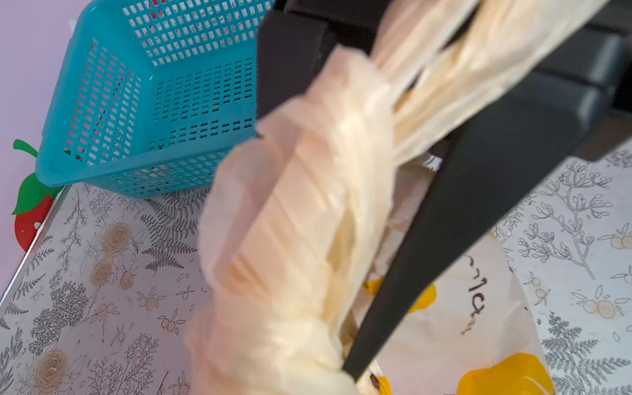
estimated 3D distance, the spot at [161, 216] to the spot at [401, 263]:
0.388 metres
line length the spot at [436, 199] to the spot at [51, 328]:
0.464 metres
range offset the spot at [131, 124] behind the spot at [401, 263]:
0.376 metres
